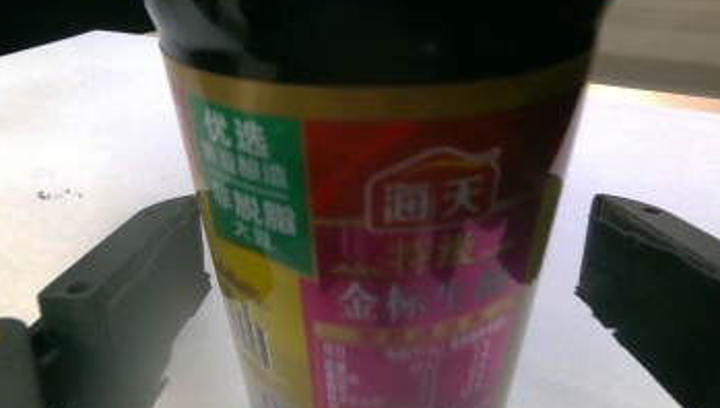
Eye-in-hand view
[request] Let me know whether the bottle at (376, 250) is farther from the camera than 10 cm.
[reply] Nope.
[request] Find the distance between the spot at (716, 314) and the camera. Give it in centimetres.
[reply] About 6.6 cm from the camera.
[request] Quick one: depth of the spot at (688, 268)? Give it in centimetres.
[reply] Close to 6.9 cm.
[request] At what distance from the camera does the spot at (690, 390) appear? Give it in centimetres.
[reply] Depth: 7.1 cm.
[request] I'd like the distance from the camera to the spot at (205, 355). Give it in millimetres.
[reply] Its depth is about 173 mm.
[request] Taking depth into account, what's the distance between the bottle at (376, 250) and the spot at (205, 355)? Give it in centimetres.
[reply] Straight line: 15.3 cm.
